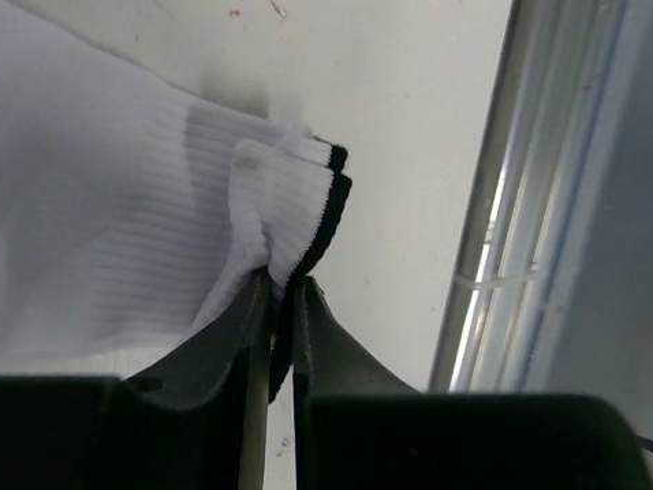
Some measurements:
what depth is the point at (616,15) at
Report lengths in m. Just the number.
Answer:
0.260
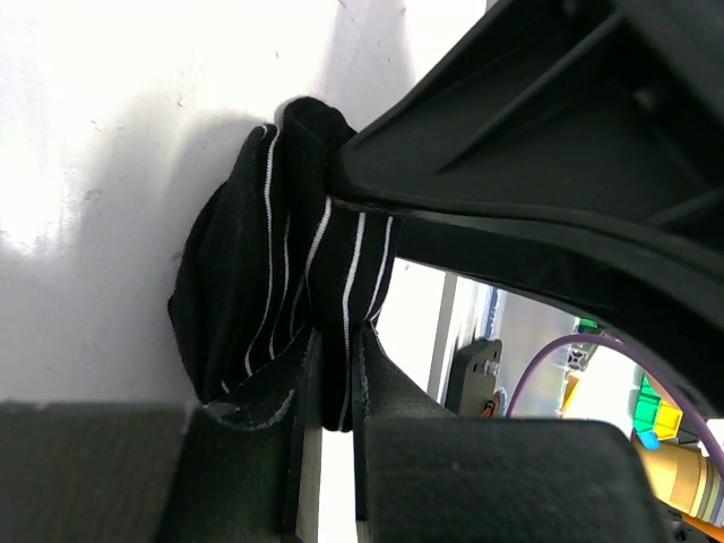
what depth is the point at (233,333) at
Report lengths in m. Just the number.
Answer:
0.113
